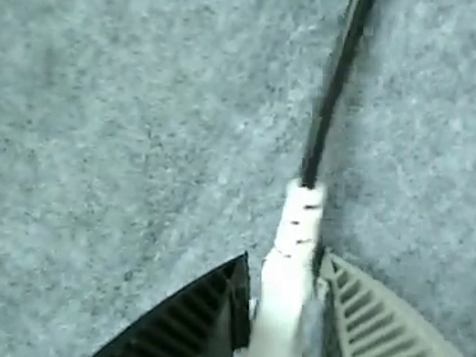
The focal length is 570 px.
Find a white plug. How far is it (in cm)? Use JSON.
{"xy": [274, 350], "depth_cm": 11.9}
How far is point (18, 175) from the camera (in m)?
0.131
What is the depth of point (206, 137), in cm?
12.0
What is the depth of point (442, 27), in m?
0.105
